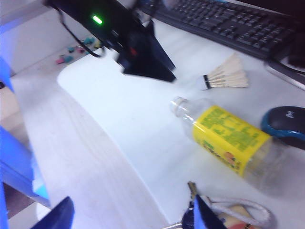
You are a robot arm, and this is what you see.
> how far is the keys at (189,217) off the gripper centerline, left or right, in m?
Should be 0.048 m right.
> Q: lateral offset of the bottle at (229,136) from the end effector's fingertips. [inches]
Probably 3.9 in right.
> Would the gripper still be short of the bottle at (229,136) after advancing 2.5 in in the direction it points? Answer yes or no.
yes
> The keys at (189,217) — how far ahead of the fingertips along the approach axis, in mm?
The keys at (189,217): 94 mm.
